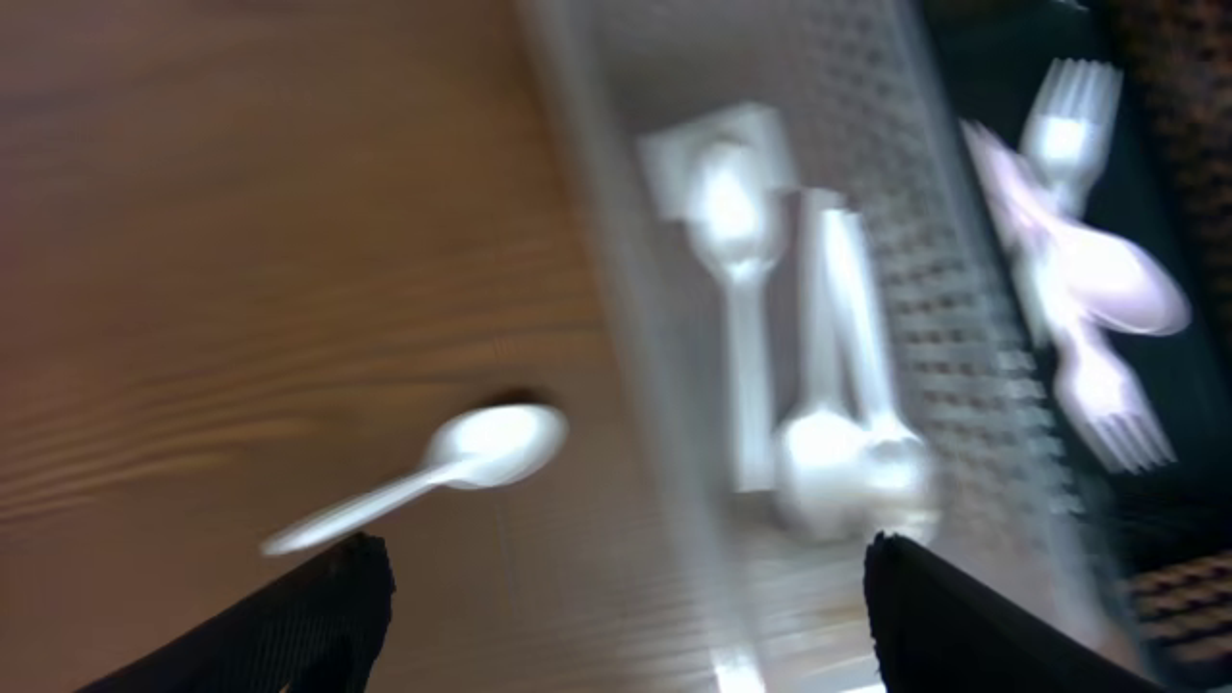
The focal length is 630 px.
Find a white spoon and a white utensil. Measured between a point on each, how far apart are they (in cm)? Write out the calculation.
White spoon: at (822, 439), depth: about 30.7 cm
White utensil: at (734, 220), depth: about 31.1 cm
Gap in the image plane: about 11.7 cm
Depth gap = 31.1 - 30.7 = 0.4 cm
Straight-line distance = sqrt(gap in the image plane^2 + depth gap^2) = sqrt(11.7^2 + 0.4^2) = 11.7 cm
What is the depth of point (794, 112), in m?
0.306
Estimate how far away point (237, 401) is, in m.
0.338
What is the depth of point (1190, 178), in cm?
26.5
